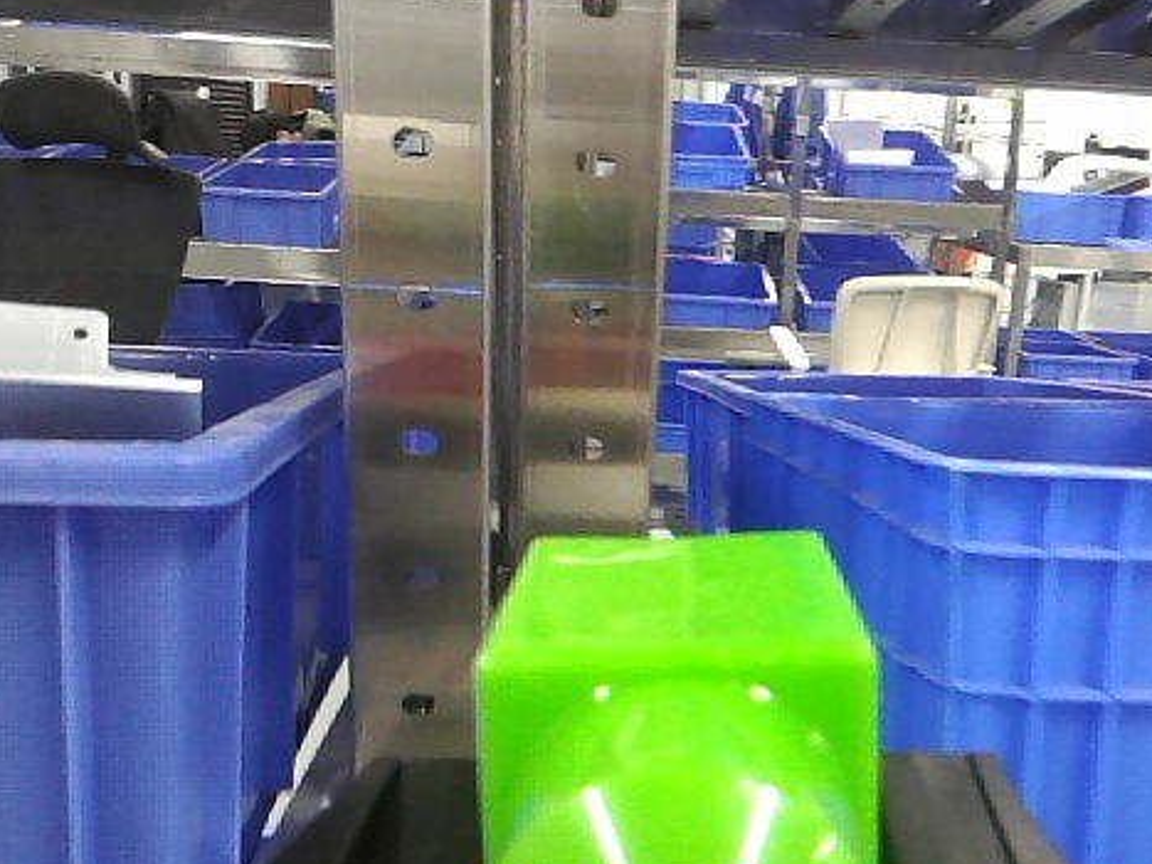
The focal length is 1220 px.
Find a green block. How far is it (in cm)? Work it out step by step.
Pixel: (672, 667)
Edge pixels: (482, 833), (879, 833)
Size in pixels = 879 - 482 = 397 px
Actual size: about 2.9 cm
Depth = focal length * actual size / size in pixels = 1220 * 2.9 / 397 = 8.9 cm
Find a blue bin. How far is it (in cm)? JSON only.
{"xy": [1089, 615], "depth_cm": 41.7}
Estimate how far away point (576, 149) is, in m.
0.391
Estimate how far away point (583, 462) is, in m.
0.417
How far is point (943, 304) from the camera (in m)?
2.846
